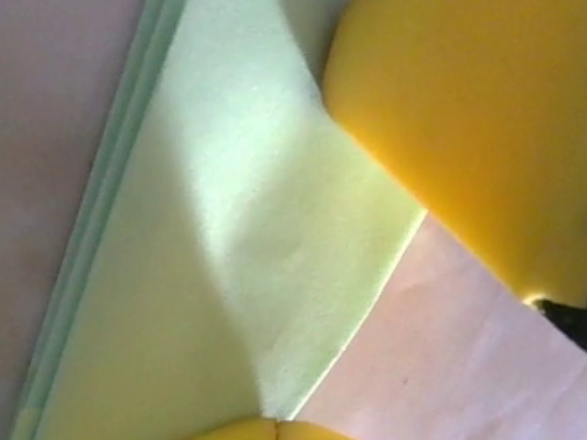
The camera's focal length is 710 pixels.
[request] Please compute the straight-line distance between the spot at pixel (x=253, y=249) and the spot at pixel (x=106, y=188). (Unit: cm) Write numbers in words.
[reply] two centimetres
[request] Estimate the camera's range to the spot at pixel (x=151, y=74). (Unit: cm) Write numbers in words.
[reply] seven centimetres
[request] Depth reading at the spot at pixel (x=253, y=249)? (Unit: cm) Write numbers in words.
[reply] eight centimetres
